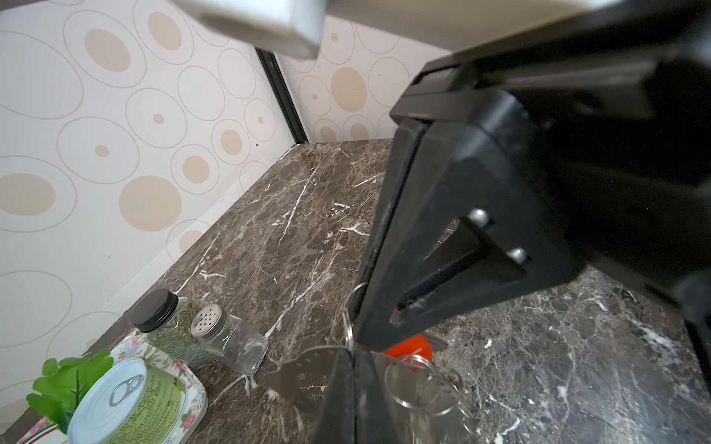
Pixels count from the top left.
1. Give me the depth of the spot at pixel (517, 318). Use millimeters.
about 253mm
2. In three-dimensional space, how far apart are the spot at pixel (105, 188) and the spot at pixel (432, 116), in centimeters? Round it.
about 59cm
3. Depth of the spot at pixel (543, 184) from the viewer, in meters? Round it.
about 0.07m
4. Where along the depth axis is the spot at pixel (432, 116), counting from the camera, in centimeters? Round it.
about 8cm
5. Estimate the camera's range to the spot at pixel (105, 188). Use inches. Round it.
about 17in
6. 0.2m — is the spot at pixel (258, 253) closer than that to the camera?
no
